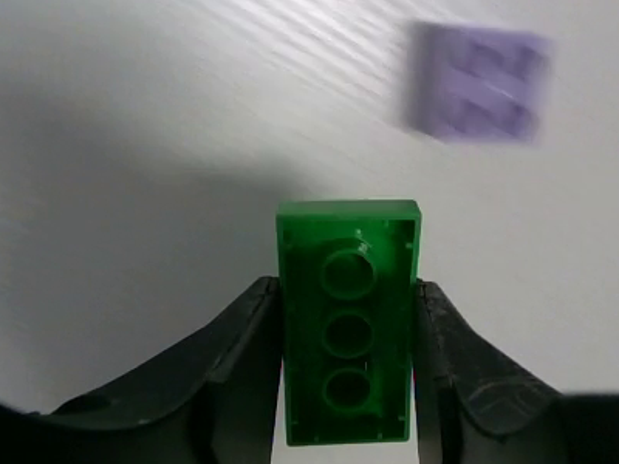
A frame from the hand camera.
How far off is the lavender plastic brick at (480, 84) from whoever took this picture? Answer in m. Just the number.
0.176
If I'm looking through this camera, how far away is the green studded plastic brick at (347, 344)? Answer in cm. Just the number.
14.2
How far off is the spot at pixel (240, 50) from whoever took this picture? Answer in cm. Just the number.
17.4
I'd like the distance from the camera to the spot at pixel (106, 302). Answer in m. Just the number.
0.187
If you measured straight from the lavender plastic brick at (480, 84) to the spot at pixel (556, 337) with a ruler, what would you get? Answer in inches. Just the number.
4.7
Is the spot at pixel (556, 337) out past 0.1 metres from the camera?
yes
